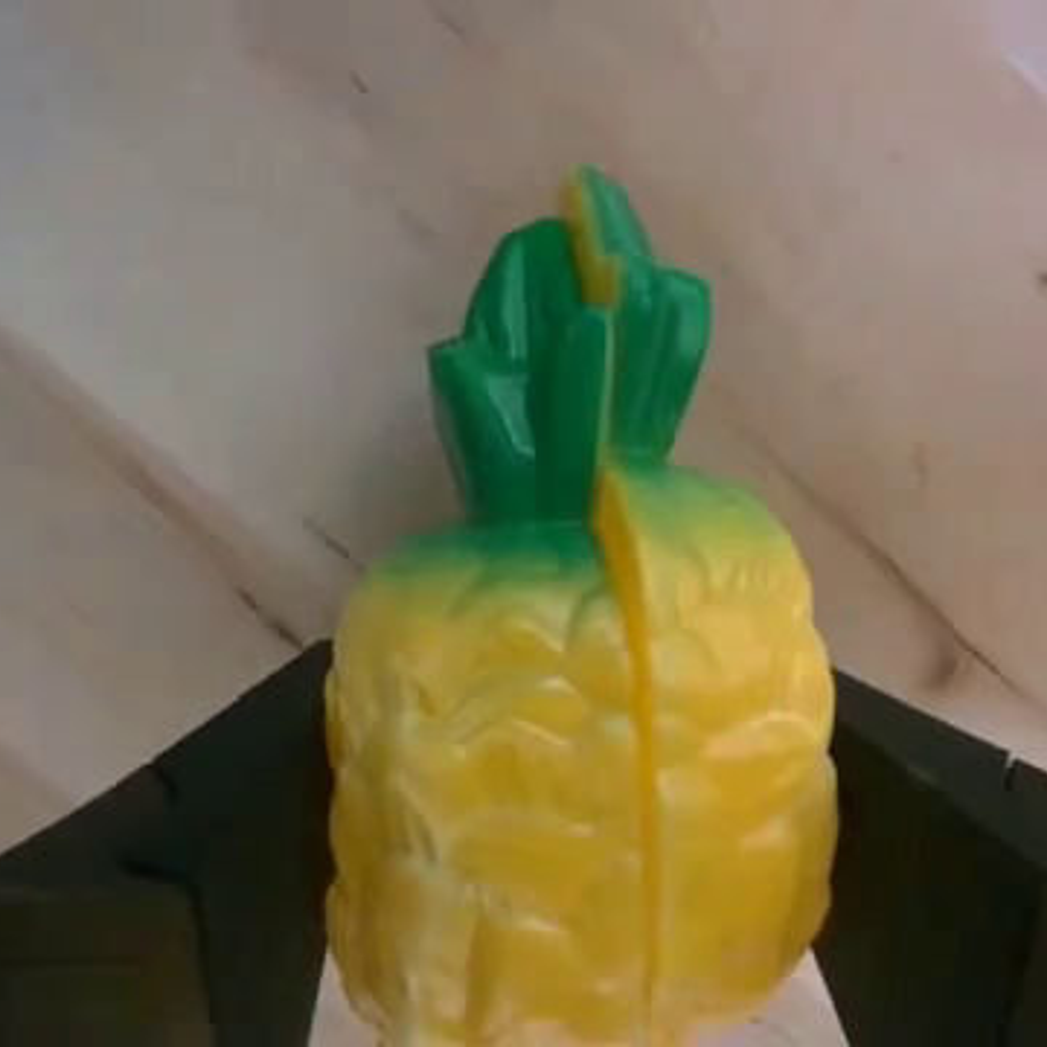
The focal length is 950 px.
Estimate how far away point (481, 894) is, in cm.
7.1
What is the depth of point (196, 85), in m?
0.10
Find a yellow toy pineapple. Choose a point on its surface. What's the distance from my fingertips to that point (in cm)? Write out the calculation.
Where the fingertips would meet: at (575, 684), depth ≈ 10.9 cm
Yellow toy pineapple: at (577, 772), depth ≈ 7.1 cm
Ahead = object depth − fingertip depth = 7.1 − 10.9 = -3.8 cm
Right of the fingertips ≈ -0.3 cm
Down from the fingertips ≈ 0.0 cm
Distance = √(ahead² + right² + down²) = √((-3.8)² + (-0.3)² + 0.0²) = 3.8 cm
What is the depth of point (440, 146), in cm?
10.3
